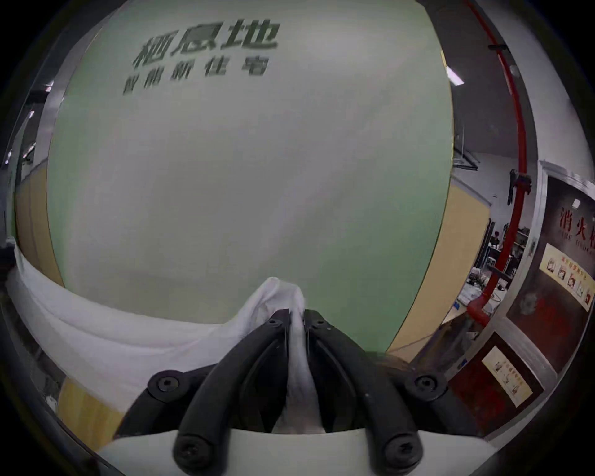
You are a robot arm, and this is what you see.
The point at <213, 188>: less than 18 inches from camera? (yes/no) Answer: yes
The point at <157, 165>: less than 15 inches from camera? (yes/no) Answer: yes
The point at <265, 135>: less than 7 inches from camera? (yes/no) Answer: no
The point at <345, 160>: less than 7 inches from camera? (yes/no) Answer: no
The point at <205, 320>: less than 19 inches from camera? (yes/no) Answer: yes
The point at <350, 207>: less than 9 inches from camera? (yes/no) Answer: no
